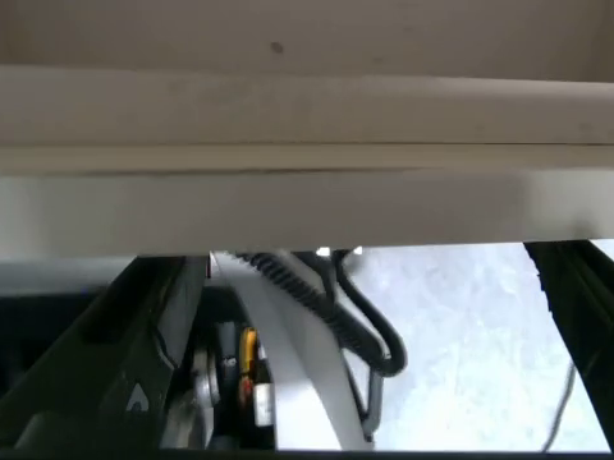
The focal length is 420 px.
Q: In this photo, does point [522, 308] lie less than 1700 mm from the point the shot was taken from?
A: yes
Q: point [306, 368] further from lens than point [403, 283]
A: no
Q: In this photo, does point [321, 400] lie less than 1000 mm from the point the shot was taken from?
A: yes
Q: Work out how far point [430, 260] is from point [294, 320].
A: 330 mm
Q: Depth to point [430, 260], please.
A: 730 mm
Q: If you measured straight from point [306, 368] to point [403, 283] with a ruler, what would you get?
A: 301 mm
